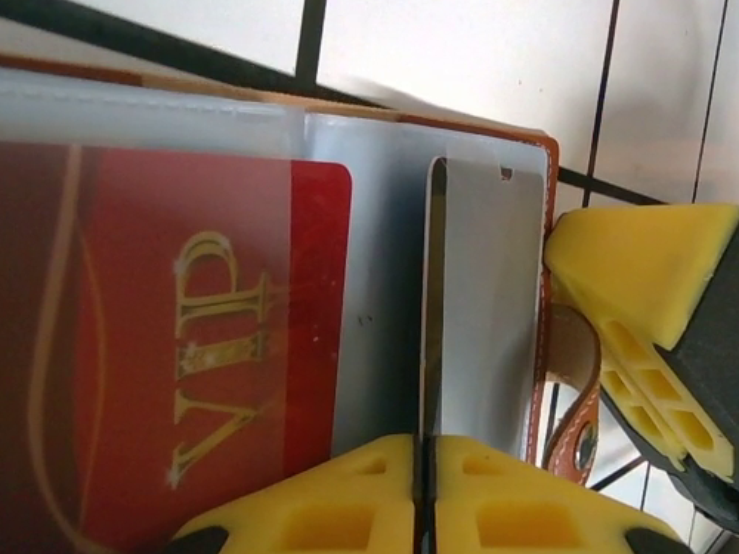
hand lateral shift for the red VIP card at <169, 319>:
1.1 in left
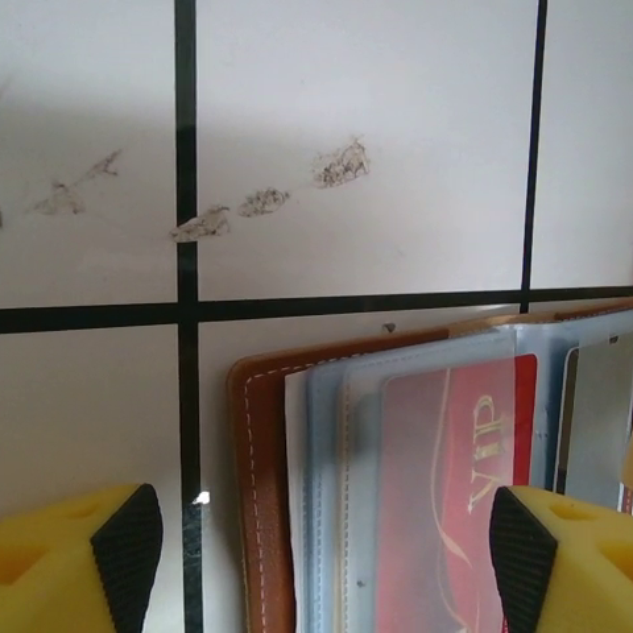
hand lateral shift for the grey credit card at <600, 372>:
3.3 in right
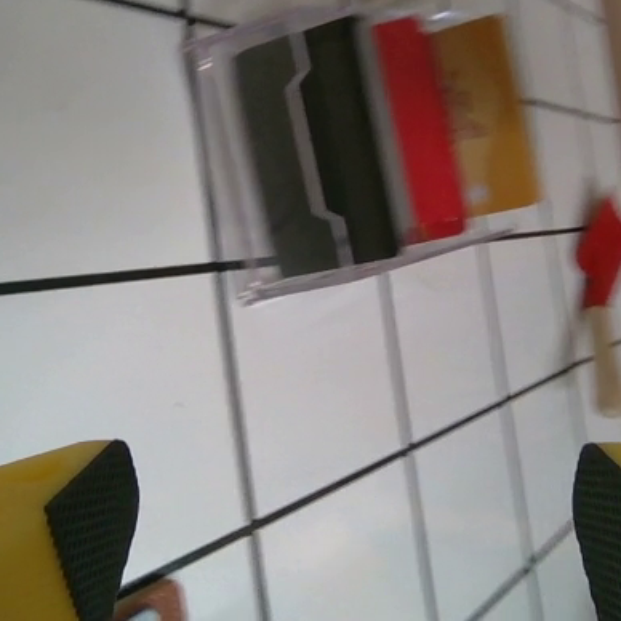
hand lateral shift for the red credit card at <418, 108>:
1.0 in right
